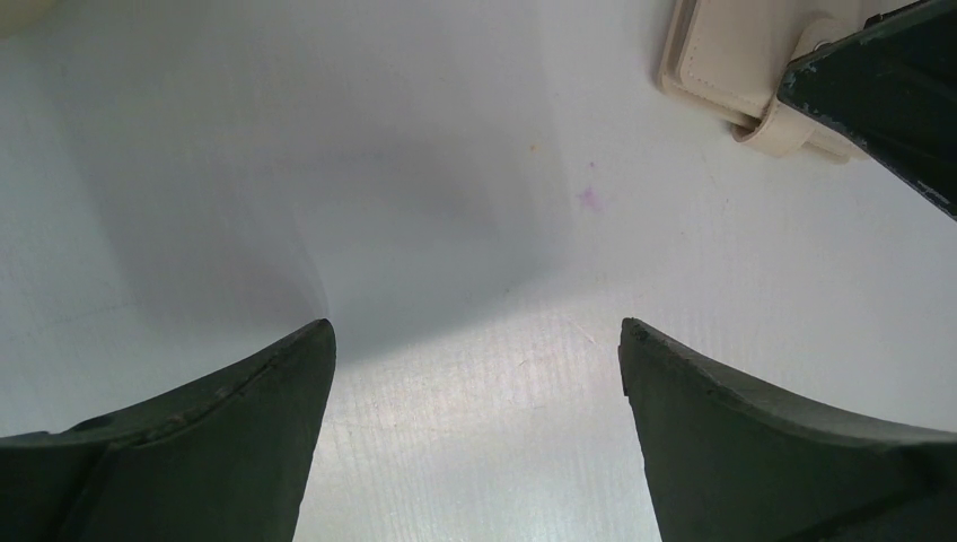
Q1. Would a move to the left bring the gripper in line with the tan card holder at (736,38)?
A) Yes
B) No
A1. B

